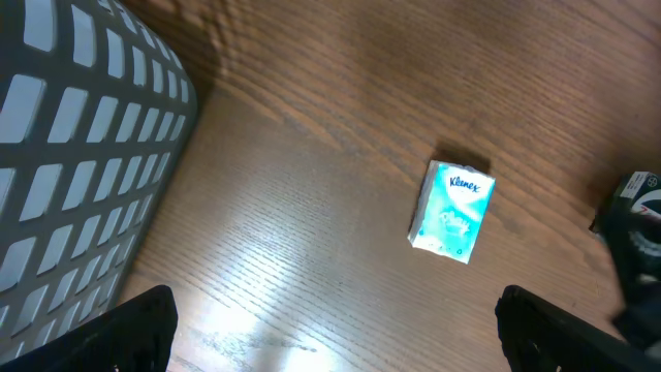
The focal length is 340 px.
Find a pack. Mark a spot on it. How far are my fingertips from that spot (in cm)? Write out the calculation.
Where the fingertips would meet: pixel (330, 305), depth ≈ 9.5 cm
Pack: pixel (452, 210), depth ≈ 27.4 cm
Ahead = object depth − fingertip depth = 27.4 − 9.5 = 17.9 cm
Right of the fingertips ≈ 9.9 cm
Down from the fingertips ≈ -1.5 cm
Total distance = √(ahead² + right² + down²) = √(17.9² + 9.9² + (-1.5)²) = 20.5 cm
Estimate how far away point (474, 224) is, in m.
0.276
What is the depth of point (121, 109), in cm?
17.3
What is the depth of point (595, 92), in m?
0.290
